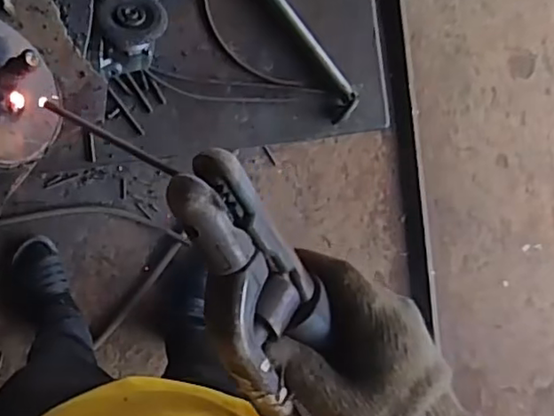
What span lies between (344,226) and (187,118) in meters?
0.666

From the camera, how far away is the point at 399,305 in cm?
36.5

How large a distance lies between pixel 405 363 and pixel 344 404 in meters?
0.041

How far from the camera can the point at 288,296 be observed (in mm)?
329

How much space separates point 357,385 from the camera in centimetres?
34.1

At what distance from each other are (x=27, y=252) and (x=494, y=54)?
3.512 feet

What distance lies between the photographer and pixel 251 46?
71.2 cm

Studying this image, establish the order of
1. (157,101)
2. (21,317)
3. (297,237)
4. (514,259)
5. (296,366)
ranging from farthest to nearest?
(514,259) > (297,237) > (21,317) > (157,101) > (296,366)

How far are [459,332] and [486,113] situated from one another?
1.563ft

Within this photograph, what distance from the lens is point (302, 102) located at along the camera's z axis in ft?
2.383

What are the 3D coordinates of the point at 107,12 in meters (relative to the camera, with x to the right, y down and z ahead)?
(-0.177, -0.203, 0.591)

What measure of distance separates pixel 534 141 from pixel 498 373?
51.2 cm

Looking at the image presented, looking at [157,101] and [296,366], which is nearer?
[296,366]

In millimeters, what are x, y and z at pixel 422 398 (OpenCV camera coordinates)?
(75, 102, 348)

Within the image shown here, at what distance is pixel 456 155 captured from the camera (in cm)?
135.7

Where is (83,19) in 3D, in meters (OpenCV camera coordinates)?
(-0.135, -0.131, 0.392)

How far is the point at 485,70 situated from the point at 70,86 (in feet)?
3.843

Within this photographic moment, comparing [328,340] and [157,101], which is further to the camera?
[157,101]

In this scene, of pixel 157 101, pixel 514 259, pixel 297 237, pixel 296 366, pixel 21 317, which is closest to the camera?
pixel 296 366

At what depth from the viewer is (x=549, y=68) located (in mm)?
1434

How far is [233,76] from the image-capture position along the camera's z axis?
0.712 m

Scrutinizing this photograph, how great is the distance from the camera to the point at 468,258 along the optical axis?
137.9cm

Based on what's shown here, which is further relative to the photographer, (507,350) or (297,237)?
(507,350)
